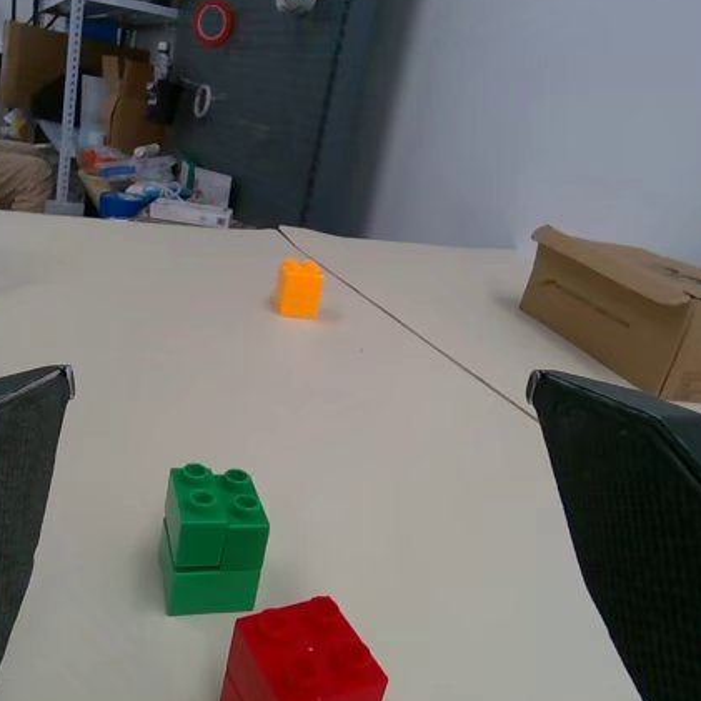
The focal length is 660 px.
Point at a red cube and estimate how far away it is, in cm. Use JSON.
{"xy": [300, 678], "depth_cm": 16.3}
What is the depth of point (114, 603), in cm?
22.6
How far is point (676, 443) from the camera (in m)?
0.069
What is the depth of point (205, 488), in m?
0.231
